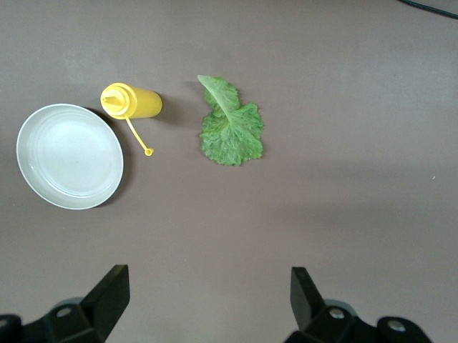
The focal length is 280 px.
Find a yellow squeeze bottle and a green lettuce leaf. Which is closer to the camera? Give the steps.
Yellow squeeze bottle: at (132, 102), depth: about 36.8 cm
Green lettuce leaf: at (231, 128), depth: about 48.6 cm
Compare the depths: 36.8 < 48.6
Closer: yellow squeeze bottle
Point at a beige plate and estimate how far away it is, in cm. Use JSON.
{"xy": [70, 156], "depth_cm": 52.2}
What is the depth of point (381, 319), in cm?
10.1
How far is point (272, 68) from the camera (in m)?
0.482
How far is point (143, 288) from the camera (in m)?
0.587
